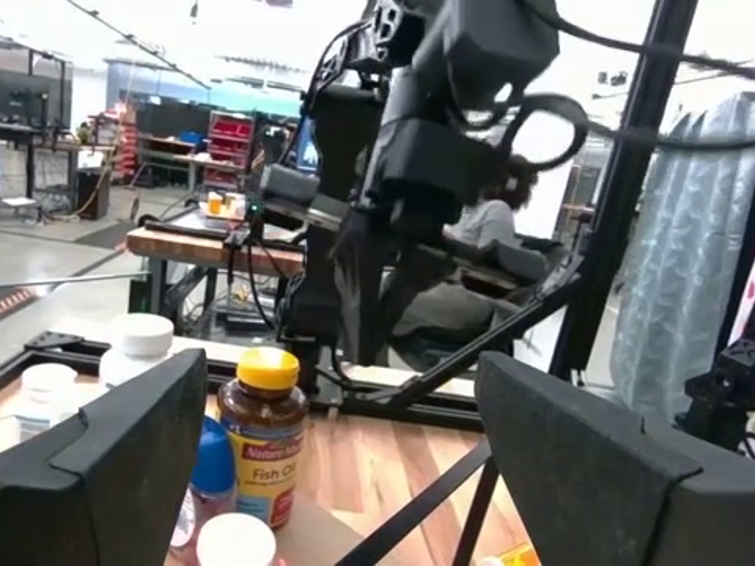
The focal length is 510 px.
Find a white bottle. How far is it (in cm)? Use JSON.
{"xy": [44, 407], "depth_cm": 42.7}
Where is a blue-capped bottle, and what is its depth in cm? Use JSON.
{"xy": [209, 500], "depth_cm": 36.1}
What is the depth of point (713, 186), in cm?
246.5
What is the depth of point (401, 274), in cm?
33.1
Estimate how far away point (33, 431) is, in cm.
45.2
